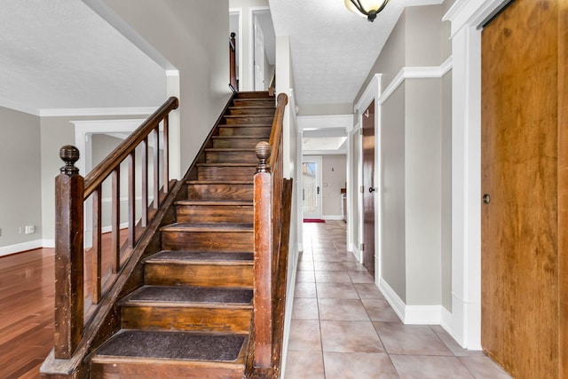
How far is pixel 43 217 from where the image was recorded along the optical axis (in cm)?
464

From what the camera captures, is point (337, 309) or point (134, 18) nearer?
point (134, 18)

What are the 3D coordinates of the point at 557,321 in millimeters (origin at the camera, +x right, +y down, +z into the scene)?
(1212, 585, 1189)

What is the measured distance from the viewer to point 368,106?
10.8 ft

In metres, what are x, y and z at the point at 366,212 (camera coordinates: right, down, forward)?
(1.06, 0.29, 3.43)

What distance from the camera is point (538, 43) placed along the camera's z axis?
1.30 meters

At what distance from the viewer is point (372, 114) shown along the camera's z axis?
3.14 m

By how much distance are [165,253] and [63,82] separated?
313 cm

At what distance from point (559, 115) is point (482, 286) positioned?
107 cm

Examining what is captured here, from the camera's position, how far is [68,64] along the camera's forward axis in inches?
116

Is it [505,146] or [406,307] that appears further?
[406,307]

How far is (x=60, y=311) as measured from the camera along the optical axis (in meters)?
1.23

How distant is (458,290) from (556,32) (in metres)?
1.50

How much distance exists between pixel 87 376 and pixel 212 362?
2.00 ft

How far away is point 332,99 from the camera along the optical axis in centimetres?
427

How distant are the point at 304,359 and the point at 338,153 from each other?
751cm

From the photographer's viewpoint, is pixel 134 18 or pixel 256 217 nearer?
pixel 256 217

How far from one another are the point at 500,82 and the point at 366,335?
182cm

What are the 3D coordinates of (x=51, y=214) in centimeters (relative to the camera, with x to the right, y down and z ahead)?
(-401, 43, 462)

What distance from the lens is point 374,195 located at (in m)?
3.08

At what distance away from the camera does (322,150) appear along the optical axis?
28.1ft

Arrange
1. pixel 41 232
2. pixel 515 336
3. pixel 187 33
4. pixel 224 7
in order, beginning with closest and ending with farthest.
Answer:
1. pixel 515 336
2. pixel 187 33
3. pixel 224 7
4. pixel 41 232

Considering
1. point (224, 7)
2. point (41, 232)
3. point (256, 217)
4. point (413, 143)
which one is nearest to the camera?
point (256, 217)
